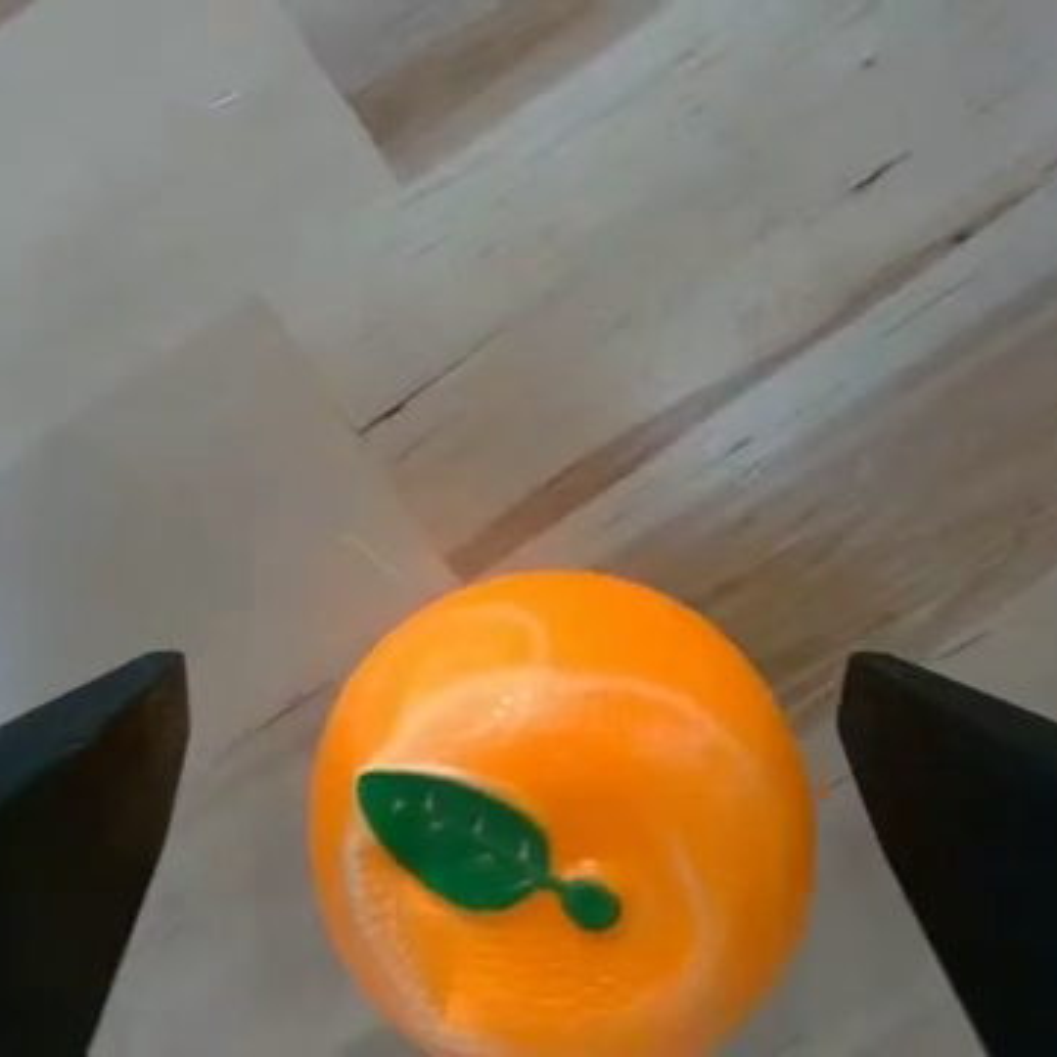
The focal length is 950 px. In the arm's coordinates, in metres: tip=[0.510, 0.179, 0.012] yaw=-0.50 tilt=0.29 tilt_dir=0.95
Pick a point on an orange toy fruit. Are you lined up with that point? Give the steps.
Orange toy fruit: pixel (562, 808)
Spot straight below the gripper: (538, 704)
Offset right in the image: about -0.001 m
Offset up in the image: about -0.002 m
Image right, in the arm's axes = (cos(yaw), sin(yaw)) = (cos(-0.50), sin(-0.50)) = (0.878, -0.479)
Image up, in the arm's axes = (-sin(yaw), cos(yaw)) = (0.479, 0.878)
Move = offset right * image right + offset up * image up = -0.001 * (0.878, -0.479) + (-0.002) * (0.479, 0.878) = (-0.002, -0.001) m
Goal = tip + move = (0.510, 0.179) + (-0.002, -0.001) = (0.508, 0.178) m
Length of the move = sqrt((-0.002)^2 + (-0.001)^2) = 0.002 m
Lined up (within 0.02 m)? 0.002 < 0.02, so yes
